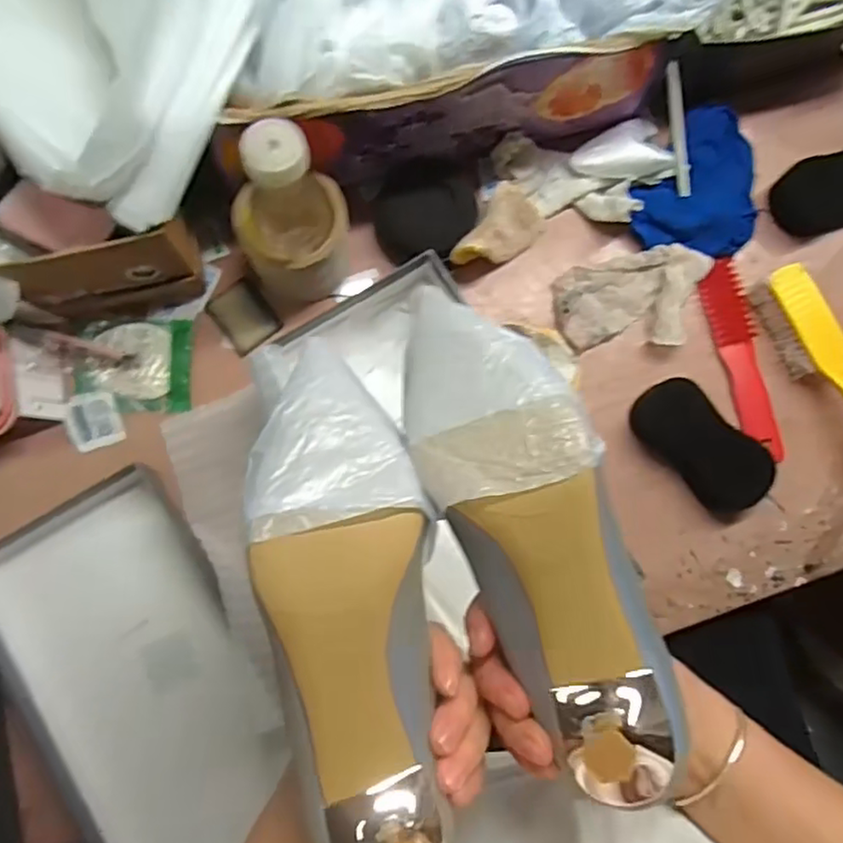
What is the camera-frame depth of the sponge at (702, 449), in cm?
56.4
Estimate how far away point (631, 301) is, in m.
0.578
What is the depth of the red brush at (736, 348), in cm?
59.1
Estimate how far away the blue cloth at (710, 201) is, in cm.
60.2
